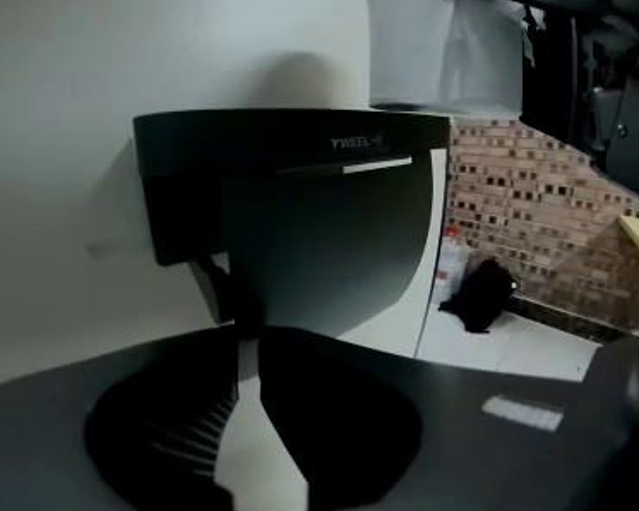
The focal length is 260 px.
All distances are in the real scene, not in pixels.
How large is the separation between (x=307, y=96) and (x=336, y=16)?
96mm

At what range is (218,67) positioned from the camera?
0.137 m

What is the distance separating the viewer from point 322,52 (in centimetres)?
18.6

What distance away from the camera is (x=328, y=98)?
20.3cm

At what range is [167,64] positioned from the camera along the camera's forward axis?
0.115 m

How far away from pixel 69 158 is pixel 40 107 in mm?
38

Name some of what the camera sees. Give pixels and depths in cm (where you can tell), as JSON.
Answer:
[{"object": "black holder", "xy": [290, 216]}, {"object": "roll", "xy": [429, 26], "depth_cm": 9.4}]

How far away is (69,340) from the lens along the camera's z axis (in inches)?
4.86

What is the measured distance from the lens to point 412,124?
135mm

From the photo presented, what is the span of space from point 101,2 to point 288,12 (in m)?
0.144

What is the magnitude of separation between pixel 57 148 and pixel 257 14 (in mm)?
174

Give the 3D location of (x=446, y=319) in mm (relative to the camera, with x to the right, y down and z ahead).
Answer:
(1071, 553, 2206)

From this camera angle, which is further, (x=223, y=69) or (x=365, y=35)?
(x=365, y=35)

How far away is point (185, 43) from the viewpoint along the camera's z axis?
0.386 feet

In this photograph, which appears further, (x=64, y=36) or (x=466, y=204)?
(x=466, y=204)

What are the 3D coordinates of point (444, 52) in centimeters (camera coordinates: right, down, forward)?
(6.6, -9.2, 10.0)

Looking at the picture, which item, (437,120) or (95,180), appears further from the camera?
(437,120)

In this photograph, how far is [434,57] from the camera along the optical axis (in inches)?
4.08
